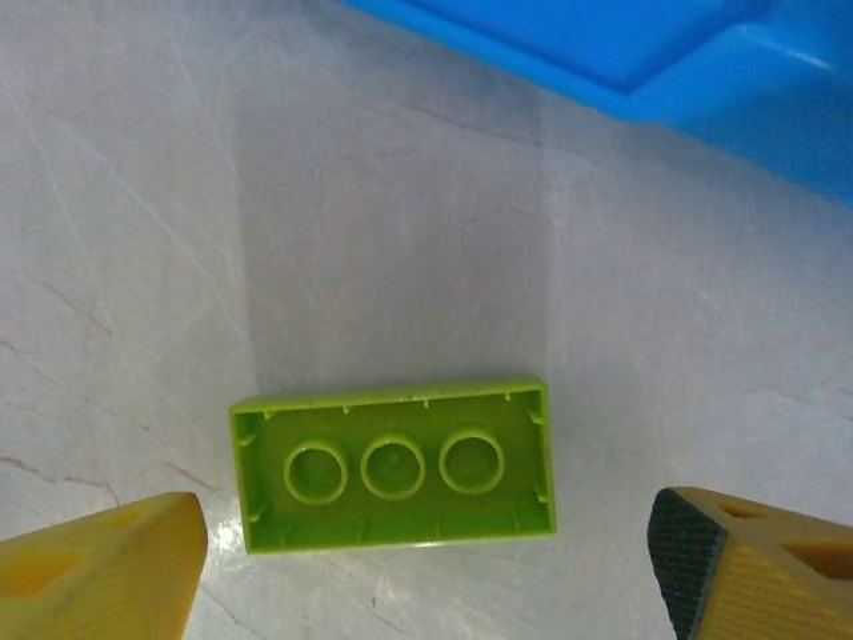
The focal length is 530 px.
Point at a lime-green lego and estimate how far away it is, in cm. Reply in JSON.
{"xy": [428, 466], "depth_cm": 10.8}
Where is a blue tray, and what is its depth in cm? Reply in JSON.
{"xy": [751, 76], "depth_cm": 6.3}
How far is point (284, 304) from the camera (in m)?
0.117
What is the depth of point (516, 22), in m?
0.078
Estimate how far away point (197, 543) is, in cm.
9.2
